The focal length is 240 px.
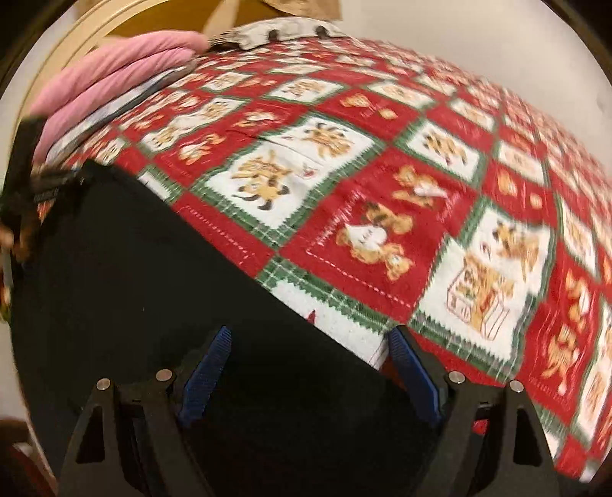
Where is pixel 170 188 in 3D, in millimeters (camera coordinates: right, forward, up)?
(-117, 166, 63)

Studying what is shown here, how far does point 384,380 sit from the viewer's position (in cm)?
9.8

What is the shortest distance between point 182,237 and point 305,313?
0.305ft

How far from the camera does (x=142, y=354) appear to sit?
10.1 centimetres

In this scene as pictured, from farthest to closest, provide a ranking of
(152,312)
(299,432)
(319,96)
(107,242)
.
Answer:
(319,96)
(107,242)
(152,312)
(299,432)

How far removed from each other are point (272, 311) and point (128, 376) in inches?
3.85

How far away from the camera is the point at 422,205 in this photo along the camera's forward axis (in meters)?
0.154

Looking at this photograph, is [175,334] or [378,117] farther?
[378,117]

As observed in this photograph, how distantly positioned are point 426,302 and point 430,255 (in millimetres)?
32

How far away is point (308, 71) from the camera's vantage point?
308mm

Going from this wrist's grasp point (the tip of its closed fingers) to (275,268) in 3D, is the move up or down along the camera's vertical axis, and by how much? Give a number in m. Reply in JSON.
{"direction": "up", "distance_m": 0.034}

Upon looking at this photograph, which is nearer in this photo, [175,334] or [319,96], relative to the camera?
[175,334]

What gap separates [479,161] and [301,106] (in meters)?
0.207

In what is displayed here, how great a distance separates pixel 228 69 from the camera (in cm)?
36.7

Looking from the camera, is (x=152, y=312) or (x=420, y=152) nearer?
(x=152, y=312)

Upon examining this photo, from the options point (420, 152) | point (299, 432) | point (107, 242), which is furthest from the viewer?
point (420, 152)

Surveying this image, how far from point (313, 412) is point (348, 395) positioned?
0.060 ft

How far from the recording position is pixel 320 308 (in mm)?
121

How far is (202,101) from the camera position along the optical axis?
27.3 cm

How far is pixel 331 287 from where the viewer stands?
127mm

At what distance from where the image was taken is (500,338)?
10.1 cm

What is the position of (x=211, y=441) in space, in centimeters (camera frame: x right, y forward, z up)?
(-4.7, 8.2, -8.6)

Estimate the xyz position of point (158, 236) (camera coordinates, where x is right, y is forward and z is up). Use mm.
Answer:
(-104, 139, 19)

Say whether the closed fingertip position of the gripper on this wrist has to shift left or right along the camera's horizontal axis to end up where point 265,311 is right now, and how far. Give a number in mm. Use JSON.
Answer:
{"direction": "left", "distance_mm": 23}

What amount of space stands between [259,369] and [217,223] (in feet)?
0.316

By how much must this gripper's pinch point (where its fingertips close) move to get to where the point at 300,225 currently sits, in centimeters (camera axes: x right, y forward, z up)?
(-0.6, 1.8, 6.0)

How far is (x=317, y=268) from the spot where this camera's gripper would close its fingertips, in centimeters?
3.4
